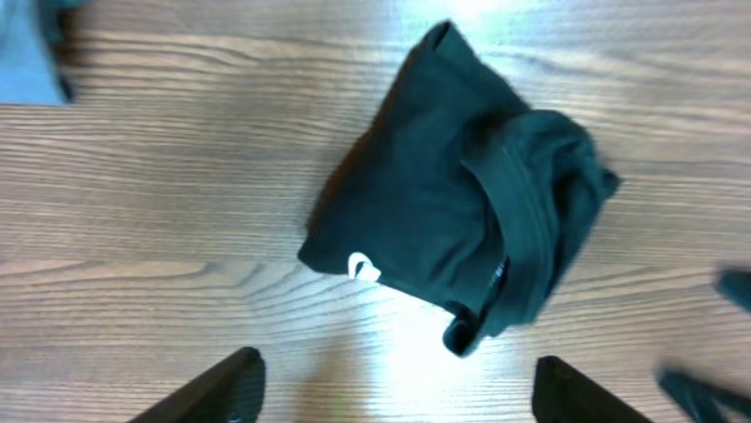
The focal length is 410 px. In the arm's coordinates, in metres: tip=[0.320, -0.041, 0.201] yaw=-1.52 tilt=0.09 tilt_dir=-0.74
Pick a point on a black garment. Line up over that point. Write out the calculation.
Black garment: pixel (446, 162)
Going straight down, the gripper lands at: (384, 177)
Offset right in the image ≈ 0.038 m
Offset up in the image ≈ 0.010 m
Image right, in the arm's axes = (cos(yaw), sin(yaw)) = (cos(-1.52), sin(-1.52)) = (0.051, -0.999)
Image up, in the arm's axes = (-sin(yaw), cos(yaw)) = (0.999, 0.051)
Move = offset right × image right + offset up × image up = 0.038 × (0.051, -0.999) + 0.010 × (0.999, 0.051) = (0.012, -0.037) m
Goal = tip + move = (0.320, -0.041) + (0.012, -0.037) = (0.332, -0.078) m
Length of the move = √(0.012² + (-0.037)²) = 0.039 m
Lined up before the move (within 0.02 m)? 0.039 ≥ 0.02, so no
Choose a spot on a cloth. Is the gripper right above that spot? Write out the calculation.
Cloth: pixel (31, 81)
Going straight down, the gripper lands at: (384, 177)
Offset right in the image ≈ -0.184 m
Offset up in the image ≈ 0.055 m
Image right, in the arm's axes = (cos(yaw), sin(yaw)) = (cos(-1.52), sin(-1.52)) = (0.051, -0.999)
Image up, in the arm's axes = (-sin(yaw), cos(yaw)) = (0.999, 0.051)
Move = offset right × image right + offset up × image up = -0.184 × (0.051, -0.999) + 0.055 × (0.999, 0.051) = (0.046, 0.187) m
Goal = tip + move = (0.320, -0.041) + (0.046, 0.187) = (0.366, 0.146) m
Length of the move = √(0.046² + 0.187²) = 0.193 m
Lined up (within 0.02 m)? 0.193 ≥ 0.02, so no
